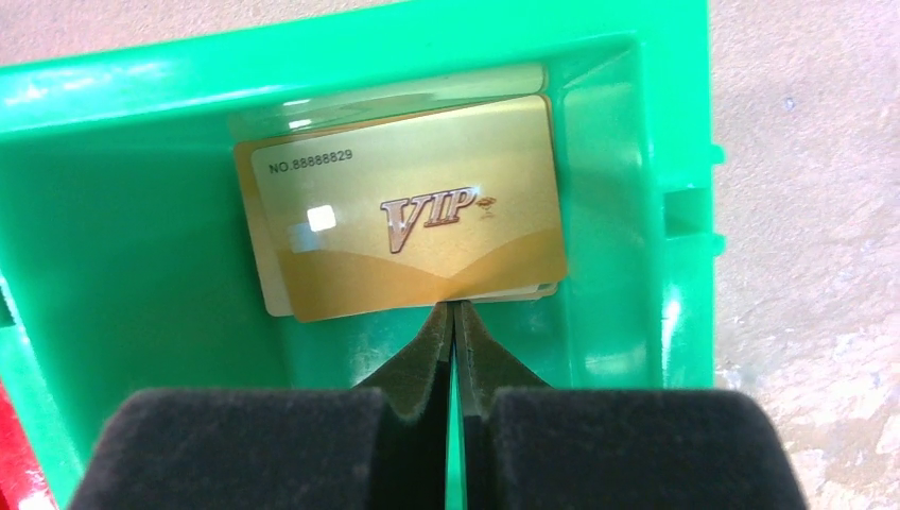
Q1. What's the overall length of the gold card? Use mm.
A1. ~90mm

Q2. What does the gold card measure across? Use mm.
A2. ~54mm

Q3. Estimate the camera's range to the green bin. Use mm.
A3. ~95mm

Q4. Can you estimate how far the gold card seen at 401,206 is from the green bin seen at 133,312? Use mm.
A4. ~68mm

